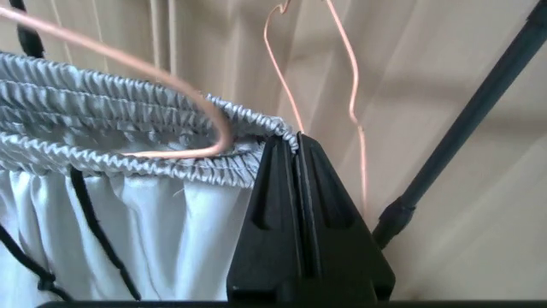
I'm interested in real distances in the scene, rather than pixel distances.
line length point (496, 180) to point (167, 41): 748 mm
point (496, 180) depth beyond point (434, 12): 111 mm
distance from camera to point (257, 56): 602 mm
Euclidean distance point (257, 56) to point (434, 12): 333 mm
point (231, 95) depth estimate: 671 mm
